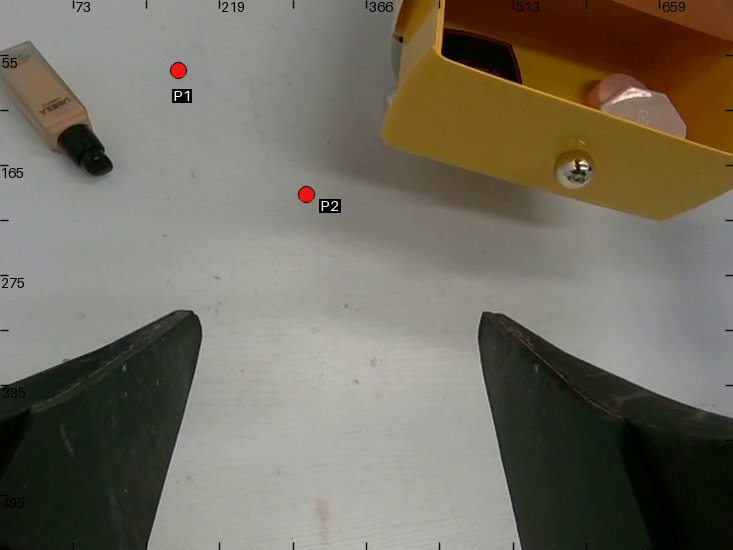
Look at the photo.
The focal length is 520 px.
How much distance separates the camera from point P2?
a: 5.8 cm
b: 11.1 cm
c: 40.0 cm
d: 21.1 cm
c: 40.0 cm
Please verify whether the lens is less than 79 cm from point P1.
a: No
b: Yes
b: Yes
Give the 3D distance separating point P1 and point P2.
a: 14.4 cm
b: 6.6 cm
a: 14.4 cm
